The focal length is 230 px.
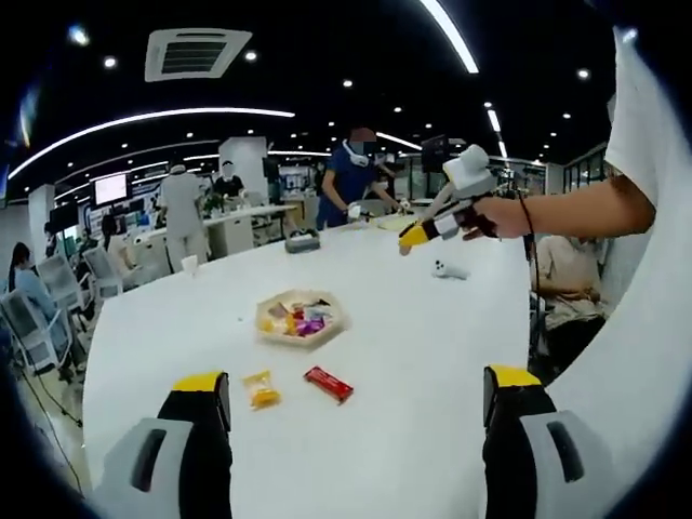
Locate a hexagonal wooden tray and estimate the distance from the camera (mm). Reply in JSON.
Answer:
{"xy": [300, 317], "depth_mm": 491}

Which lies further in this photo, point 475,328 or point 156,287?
point 156,287

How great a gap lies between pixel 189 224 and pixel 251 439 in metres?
2.278

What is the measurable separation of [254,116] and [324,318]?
5.430 metres

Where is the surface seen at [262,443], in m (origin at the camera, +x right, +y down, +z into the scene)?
(-0.120, 0.237, 0.219)

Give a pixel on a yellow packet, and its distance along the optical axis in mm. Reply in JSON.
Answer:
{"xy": [260, 389], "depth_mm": 292}

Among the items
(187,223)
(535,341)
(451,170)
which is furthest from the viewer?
(187,223)

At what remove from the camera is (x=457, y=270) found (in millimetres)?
705

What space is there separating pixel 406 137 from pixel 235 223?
5.040 m

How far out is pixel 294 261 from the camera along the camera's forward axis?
90.6 centimetres

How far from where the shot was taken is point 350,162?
1581 millimetres

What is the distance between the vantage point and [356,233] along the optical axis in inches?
53.18

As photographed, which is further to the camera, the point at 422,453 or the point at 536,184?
the point at 536,184

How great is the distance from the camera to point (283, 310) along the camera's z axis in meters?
0.510

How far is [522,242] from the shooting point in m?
1.150

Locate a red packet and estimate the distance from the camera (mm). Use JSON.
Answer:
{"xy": [328, 383], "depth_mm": 321}

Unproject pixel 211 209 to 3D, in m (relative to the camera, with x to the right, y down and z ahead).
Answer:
(-1.938, -0.775, 2.664)

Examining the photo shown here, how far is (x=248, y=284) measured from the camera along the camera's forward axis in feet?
2.283

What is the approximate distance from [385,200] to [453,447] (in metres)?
1.818

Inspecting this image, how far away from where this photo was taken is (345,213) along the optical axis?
1.604m
